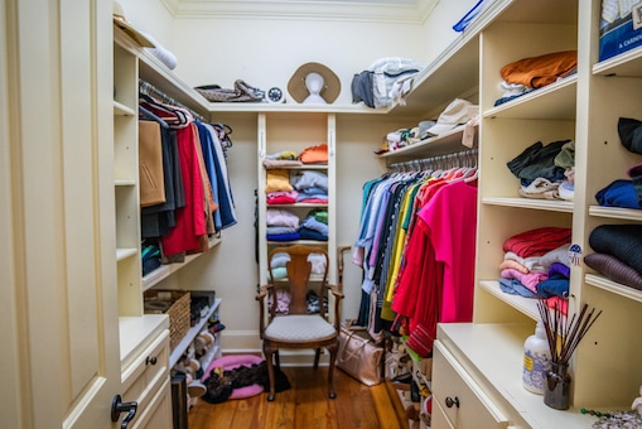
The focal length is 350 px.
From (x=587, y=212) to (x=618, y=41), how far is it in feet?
1.23

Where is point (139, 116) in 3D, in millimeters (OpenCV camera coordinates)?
(-808, -441, 1605)

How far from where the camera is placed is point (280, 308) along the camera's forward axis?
9.02 feet

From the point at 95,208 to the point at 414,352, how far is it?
142 cm

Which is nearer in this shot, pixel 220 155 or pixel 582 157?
pixel 582 157

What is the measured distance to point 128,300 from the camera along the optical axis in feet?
5.05

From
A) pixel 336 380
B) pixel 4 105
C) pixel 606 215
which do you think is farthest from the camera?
pixel 336 380

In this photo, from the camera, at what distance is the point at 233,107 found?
8.40 ft

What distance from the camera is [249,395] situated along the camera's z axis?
241 centimetres

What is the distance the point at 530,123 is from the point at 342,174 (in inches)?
71.1

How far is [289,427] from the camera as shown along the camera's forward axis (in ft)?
6.96

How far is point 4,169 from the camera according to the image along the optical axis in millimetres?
529

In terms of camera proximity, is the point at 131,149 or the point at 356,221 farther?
the point at 356,221

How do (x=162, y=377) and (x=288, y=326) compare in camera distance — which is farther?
(x=288, y=326)

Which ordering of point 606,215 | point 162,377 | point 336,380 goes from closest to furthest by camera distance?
point 606,215 → point 162,377 → point 336,380

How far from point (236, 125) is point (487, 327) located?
7.82ft

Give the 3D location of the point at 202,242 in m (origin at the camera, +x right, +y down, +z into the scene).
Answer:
(-0.59, 0.14, 1.81)

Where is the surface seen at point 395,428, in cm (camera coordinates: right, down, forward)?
(45, 126, 209)

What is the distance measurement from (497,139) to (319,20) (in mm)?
2130

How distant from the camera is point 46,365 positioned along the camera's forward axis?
633mm

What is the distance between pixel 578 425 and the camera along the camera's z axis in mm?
775

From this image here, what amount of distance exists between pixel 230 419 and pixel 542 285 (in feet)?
6.56

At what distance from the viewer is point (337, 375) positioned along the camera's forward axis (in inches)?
106
